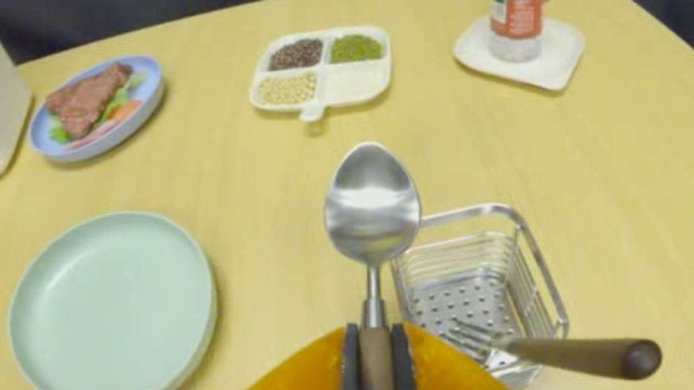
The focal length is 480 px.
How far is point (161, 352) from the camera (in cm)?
27.3
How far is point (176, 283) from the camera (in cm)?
32.1
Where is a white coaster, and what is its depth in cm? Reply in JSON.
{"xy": [550, 71], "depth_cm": 48.7}
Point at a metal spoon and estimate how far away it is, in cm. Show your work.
Pixel: (373, 206)
Edge pixels: (325, 219), (407, 247)
Size in pixels = sqrt((407 - 325)**2 + (247 - 219)**2) = 87 px
Real size ~ 3.2 cm
Distance from the camera = focal length * real size / size in pixels = 480 * 3.2 / 87 = 17.7 cm
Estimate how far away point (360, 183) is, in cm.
17.6
